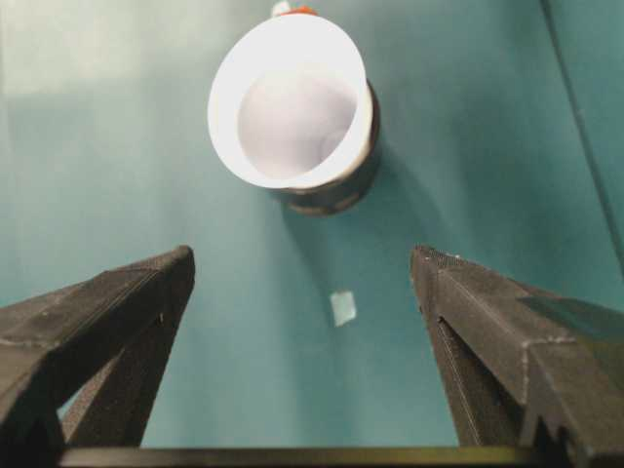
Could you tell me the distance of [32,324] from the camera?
0.072 metres

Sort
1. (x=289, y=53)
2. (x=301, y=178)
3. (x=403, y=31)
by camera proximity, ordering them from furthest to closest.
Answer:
(x=403, y=31) → (x=289, y=53) → (x=301, y=178)

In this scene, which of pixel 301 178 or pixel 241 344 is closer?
pixel 301 178

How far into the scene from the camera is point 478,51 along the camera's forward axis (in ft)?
1.169

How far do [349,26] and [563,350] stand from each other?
340mm

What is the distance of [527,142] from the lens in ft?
1.124

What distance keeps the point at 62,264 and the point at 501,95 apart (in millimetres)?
277

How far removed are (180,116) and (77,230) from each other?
9.3 cm

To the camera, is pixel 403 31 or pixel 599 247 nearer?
pixel 599 247

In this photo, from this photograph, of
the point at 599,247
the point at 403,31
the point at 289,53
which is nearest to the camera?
the point at 289,53

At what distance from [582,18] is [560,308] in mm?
334

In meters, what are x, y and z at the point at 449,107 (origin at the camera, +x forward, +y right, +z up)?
(0.352, 0.073, 0.090)

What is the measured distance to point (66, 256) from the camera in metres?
0.365

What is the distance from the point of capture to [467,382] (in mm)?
101

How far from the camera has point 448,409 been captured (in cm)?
32.1

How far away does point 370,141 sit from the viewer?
296mm

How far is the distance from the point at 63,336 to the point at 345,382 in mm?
271

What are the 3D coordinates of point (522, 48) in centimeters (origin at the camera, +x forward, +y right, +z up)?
(35.3, 11.5, 12.6)

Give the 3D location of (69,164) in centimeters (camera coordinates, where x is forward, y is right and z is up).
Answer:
(37.6, -15.8, 6.1)

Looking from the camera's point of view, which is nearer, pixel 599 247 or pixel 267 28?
pixel 267 28

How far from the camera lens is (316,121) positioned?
13.20 inches

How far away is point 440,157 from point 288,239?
0.098 metres

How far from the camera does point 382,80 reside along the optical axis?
14.19 inches
